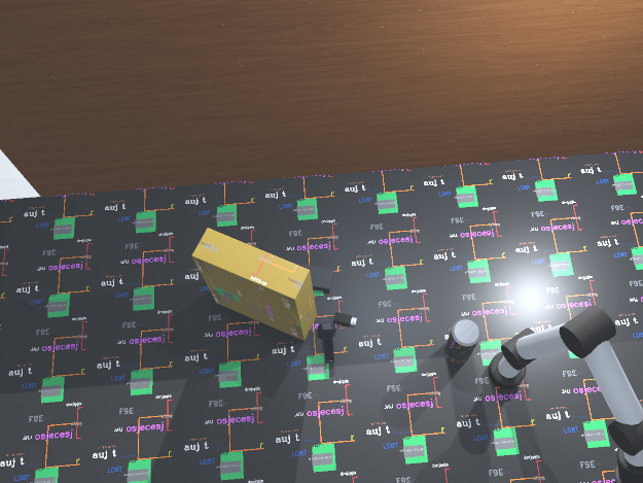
closer to viewer the can at <462, 340> vs pixel <583, 190> ... The can at <462, 340>.
the box at <320, 277> observed depth ... 1.5 metres.
sensor-to-bolt at <327, 340> distance ... 1.5 metres.
camera depth of pixel <45, 243> ... 1.6 metres.
the can at <462, 340> / the bolt at <327, 340> distance ... 0.3 metres.
pixel <310, 323> z distance from camera ... 1.5 metres.
pixel <448, 160>/pixel <287, 323> closer to camera ... Pixel <287, 323>.
